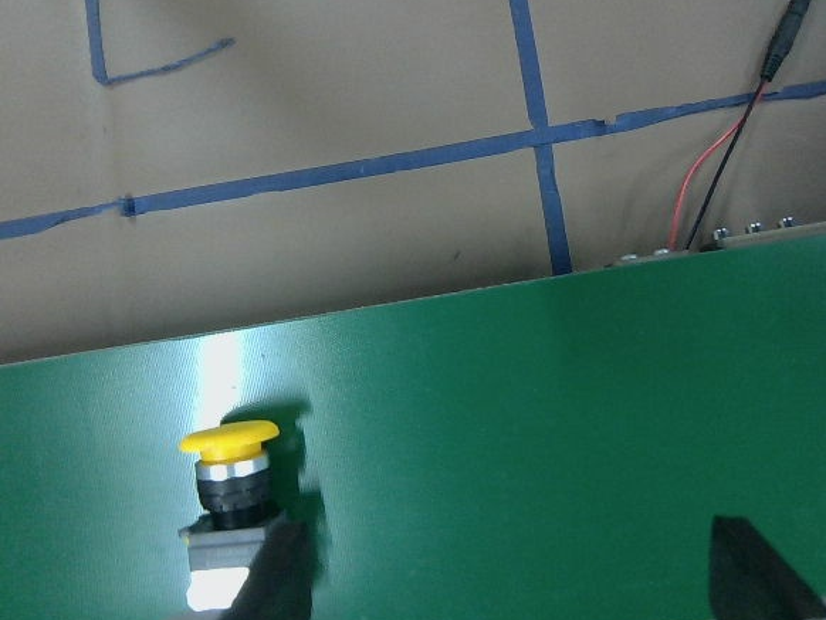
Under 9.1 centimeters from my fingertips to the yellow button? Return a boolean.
false
